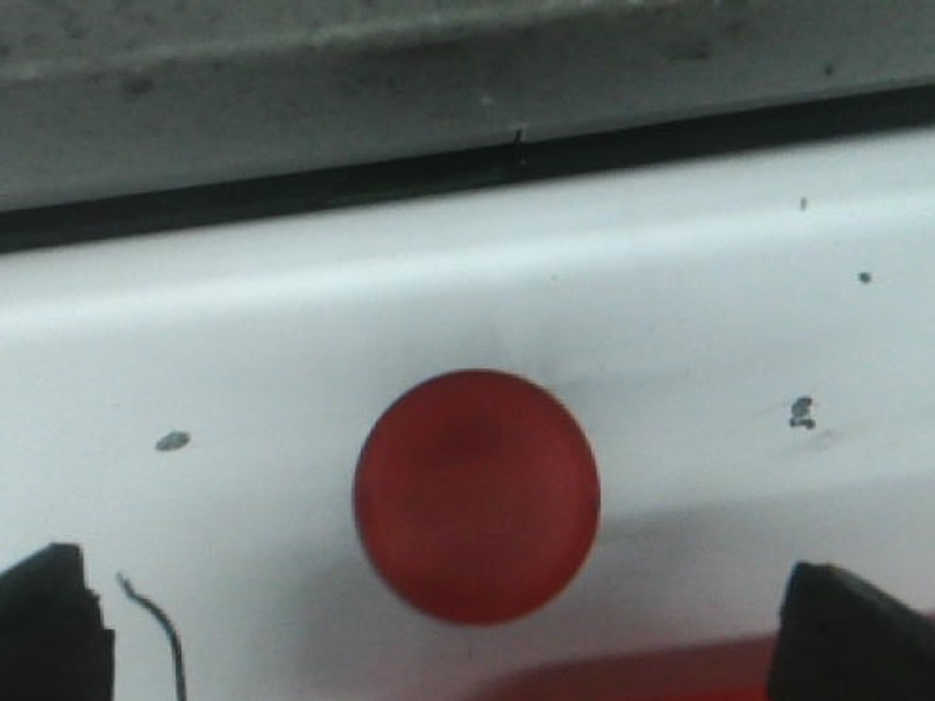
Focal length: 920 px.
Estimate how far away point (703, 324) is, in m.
0.221
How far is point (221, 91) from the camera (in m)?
0.151
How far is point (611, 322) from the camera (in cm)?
22.2
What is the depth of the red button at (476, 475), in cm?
14.3
